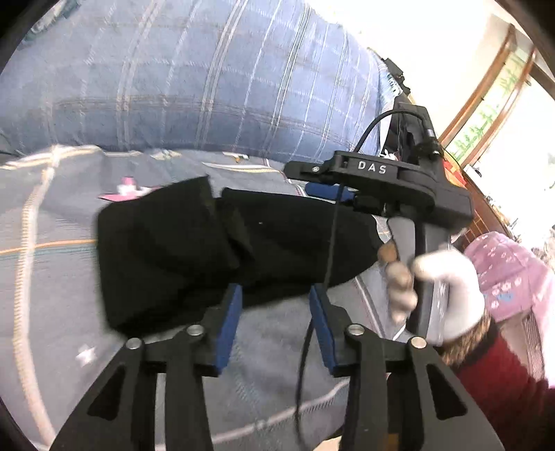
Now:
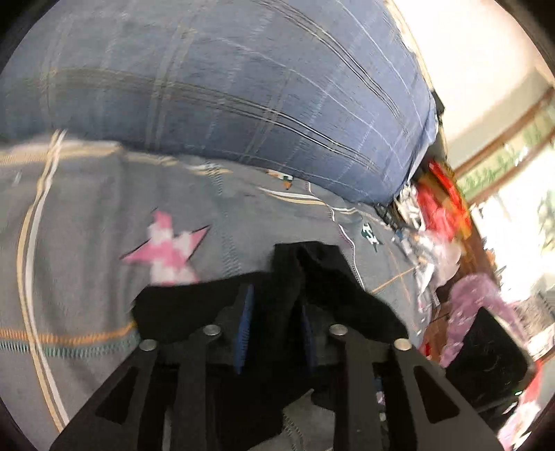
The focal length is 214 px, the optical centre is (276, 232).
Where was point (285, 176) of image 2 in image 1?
[240, 156]
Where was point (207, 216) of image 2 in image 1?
[157, 179]
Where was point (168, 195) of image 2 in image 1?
[130, 170]
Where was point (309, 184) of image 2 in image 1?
[267, 160]
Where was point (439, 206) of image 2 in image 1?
hidden
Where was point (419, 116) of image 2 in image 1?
[368, 80]
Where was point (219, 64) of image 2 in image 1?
[158, 77]
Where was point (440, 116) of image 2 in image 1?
[399, 80]
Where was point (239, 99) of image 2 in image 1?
[178, 98]
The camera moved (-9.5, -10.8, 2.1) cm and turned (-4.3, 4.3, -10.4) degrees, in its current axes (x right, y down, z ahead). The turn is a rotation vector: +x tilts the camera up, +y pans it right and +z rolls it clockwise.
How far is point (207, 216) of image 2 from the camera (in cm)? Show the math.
Same point in image 1: (157, 179)
Lens distortion: too large to triangulate
Depth by eye ≈ 22.2 cm
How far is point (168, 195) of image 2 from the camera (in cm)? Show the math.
Same point in image 1: (130, 170)
Lens distortion: too large to triangulate
Depth by eye ≈ 20.6 cm
